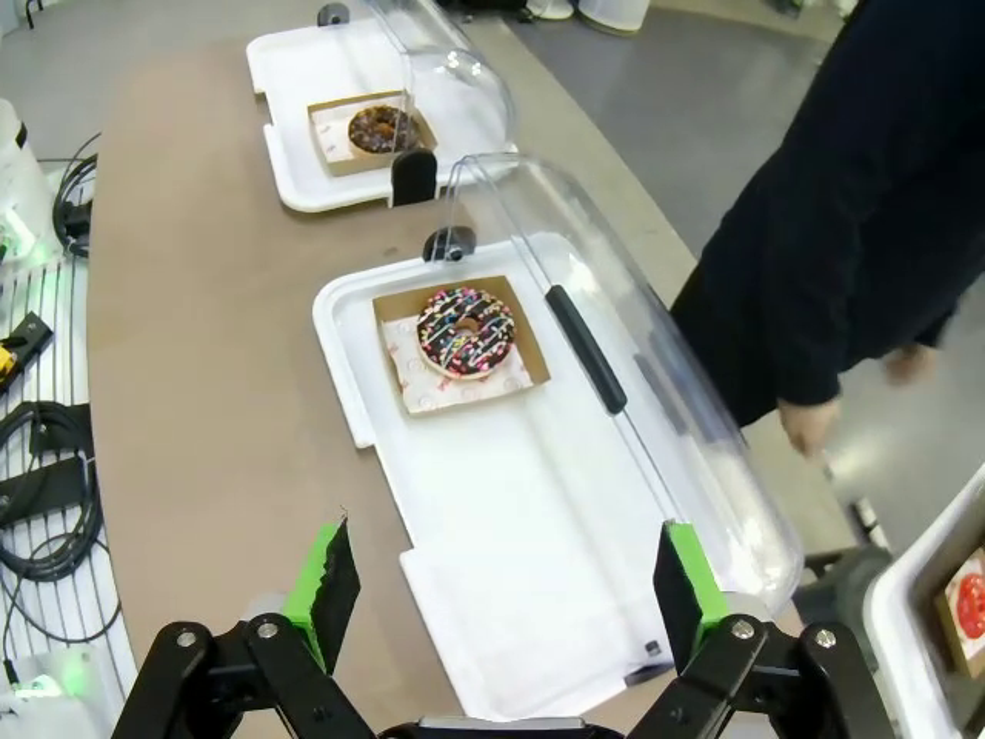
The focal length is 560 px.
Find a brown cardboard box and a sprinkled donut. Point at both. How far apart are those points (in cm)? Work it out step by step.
Brown cardboard box: at (397, 307), depth ~ 54.1 cm
Sprinkled donut: at (467, 327), depth ~ 52.9 cm
Gap across the image ~ 7.2 cm
Depth gap = 54.1 - 52.9 = 1.2 cm
Distance = sqrt(gap across the image**2 + depth gap**2) = sqrt(7.2**2 + 1.2**2) = 7.3 cm
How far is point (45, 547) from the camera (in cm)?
49.5
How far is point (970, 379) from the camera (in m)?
2.079
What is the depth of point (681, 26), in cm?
307.5
